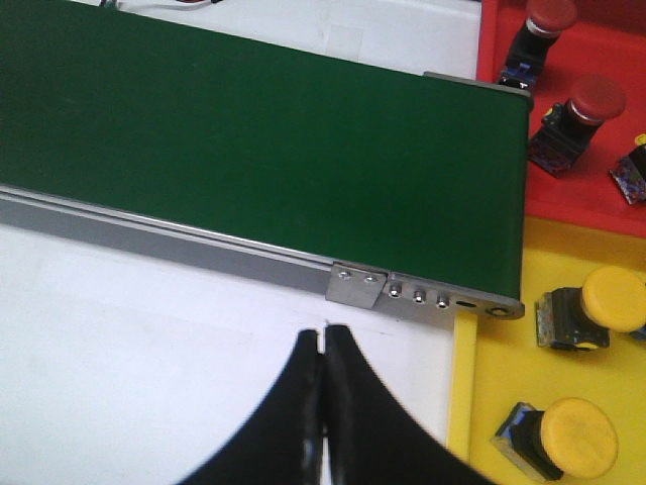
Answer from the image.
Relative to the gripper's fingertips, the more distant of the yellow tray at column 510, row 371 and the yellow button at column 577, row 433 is the yellow tray.
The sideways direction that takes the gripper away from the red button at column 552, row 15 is left.
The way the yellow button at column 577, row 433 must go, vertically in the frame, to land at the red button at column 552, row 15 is up.
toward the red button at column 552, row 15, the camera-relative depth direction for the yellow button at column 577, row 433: farther
